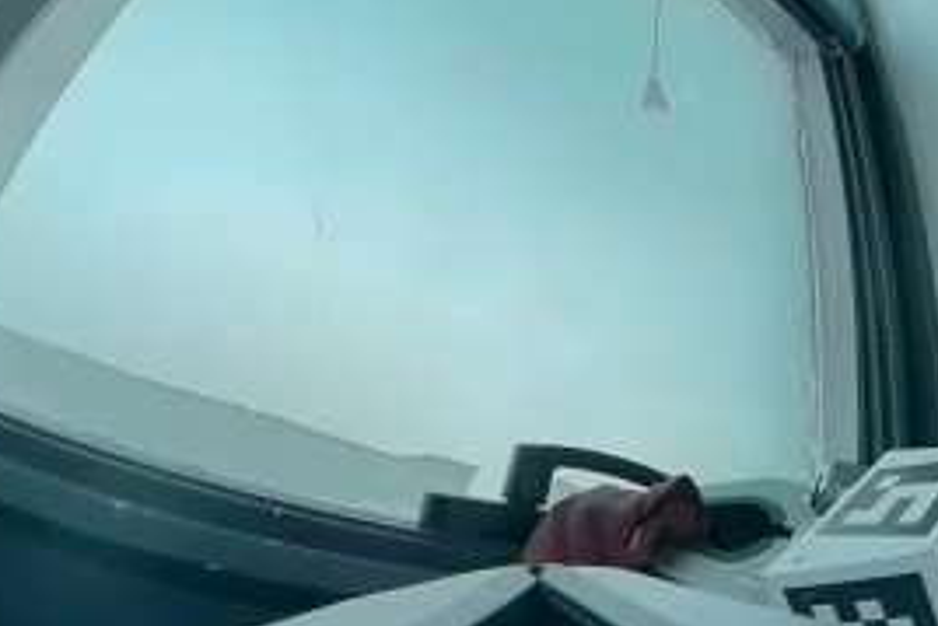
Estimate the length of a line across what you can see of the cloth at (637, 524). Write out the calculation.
True span ~ 9.0 cm
Opposite edges: (531, 537), (705, 517)
Span in the image = sqrt((705 - 531)**2 + (537 - 517)**2) = 175 px
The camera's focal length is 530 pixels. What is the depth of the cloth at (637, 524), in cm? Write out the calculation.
Distance from the camera = focal length * true span / span in the image = 530 * 9.0 / 175 = 27.3 cm
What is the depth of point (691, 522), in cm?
25.2
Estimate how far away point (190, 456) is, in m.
0.246
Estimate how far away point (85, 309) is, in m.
0.233
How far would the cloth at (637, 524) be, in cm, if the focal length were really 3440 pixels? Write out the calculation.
Distance from the camera = focal length * true span / span in the image = 3440 * 9.0 / 175 = 176.9 cm
